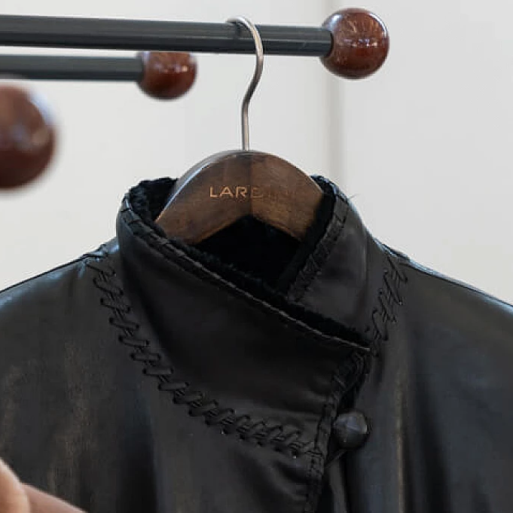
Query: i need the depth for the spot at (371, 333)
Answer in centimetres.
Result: 148 cm
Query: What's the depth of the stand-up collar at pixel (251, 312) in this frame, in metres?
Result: 1.43 m
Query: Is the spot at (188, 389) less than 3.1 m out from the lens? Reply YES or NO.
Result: YES
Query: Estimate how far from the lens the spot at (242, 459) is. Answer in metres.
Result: 1.45 m
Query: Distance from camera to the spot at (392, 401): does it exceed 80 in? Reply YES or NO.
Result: NO
